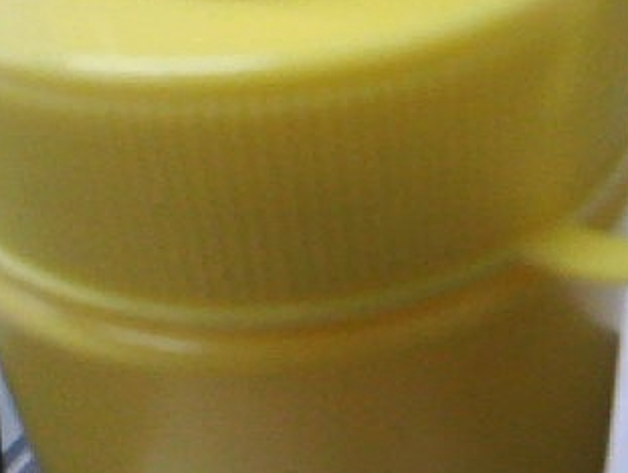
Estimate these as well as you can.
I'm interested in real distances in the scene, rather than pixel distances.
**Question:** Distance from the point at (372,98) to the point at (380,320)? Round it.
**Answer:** about 0.02 meters

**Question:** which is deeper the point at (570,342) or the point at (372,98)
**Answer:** the point at (570,342)

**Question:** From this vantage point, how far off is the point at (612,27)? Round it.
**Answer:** about 0.07 meters

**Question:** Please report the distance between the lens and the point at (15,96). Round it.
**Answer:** about 0.06 meters

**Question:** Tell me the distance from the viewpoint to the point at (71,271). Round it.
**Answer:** about 0.07 meters

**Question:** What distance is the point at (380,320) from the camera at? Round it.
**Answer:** about 0.07 meters

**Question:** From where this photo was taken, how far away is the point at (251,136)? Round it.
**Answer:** about 0.06 meters

